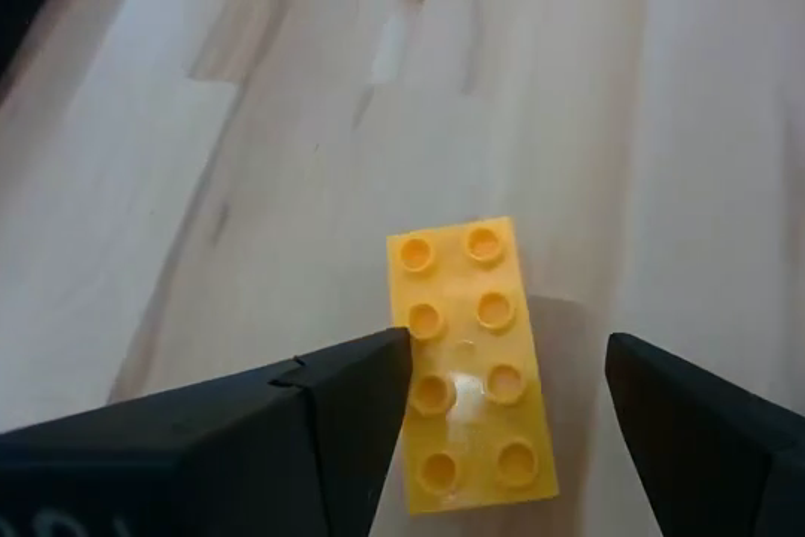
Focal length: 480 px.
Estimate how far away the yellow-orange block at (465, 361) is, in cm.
10.5
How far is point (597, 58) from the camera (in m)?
0.15
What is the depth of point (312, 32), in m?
0.17
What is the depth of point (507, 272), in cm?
11.0
